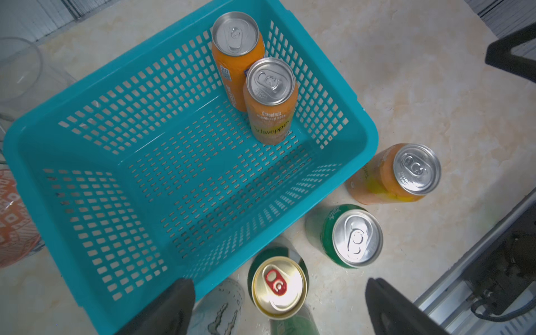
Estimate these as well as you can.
To aim straight at the basket located at (374, 136), how far up or down in the gripper frame should the gripper travel? (in meters)

up by 0.030 m

Range to the basket located at (374, 136)? (in meters)

0.215 m

Is the basket located at (374, 136) sitting left or right of the fingertips?

right

